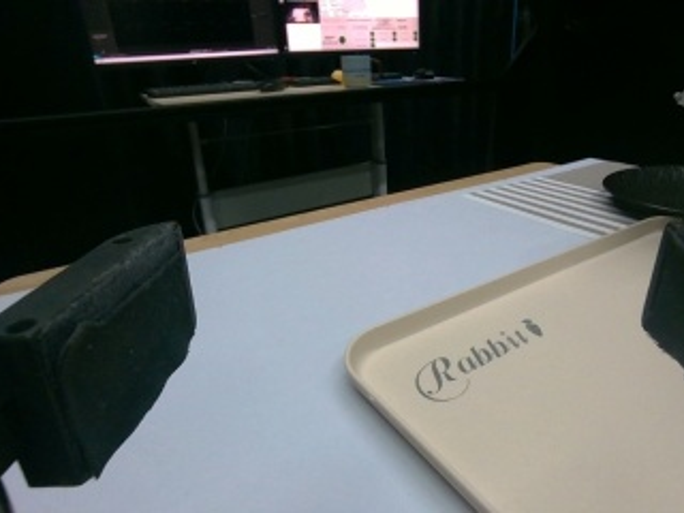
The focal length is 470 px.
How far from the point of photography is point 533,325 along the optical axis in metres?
0.295

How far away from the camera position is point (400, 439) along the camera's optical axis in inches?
8.90

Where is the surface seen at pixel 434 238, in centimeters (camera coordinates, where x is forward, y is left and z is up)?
(46.0, -9.4, 1.8)

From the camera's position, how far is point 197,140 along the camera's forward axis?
65.51 inches

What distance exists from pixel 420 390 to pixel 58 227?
5.715 ft

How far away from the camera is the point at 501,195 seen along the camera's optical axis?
56.9 centimetres

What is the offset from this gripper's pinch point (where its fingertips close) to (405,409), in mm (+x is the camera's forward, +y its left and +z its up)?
(129, -13, -78)

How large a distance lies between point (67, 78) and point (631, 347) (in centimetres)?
158.2

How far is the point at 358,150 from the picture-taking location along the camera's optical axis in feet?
6.697

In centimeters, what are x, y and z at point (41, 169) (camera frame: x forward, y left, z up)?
(159.9, 97.2, 28.2)

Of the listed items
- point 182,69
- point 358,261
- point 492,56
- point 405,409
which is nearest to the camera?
point 405,409

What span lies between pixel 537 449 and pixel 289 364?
0.495 feet

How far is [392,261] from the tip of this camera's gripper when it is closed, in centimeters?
31.0

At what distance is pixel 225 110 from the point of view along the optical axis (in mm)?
1252

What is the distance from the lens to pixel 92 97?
4.675ft

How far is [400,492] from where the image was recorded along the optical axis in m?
0.199

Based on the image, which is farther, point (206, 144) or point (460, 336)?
point (206, 144)

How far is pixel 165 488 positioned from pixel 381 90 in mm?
1355

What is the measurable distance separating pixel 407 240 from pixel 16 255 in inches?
65.16

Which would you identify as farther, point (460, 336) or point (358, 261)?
point (358, 261)

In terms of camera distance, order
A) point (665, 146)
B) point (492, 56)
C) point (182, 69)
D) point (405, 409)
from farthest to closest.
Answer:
point (492, 56) → point (182, 69) → point (665, 146) → point (405, 409)

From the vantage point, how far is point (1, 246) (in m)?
1.627

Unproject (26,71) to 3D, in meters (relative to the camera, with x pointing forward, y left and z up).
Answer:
(1.361, 0.866, 0.512)

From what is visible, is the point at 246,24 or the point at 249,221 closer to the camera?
the point at 246,24

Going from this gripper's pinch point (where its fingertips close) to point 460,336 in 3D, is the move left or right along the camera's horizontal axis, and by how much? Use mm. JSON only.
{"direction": "right", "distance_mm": 56}

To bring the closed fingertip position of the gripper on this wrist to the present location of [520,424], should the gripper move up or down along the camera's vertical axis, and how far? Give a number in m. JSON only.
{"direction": "down", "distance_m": 0.081}
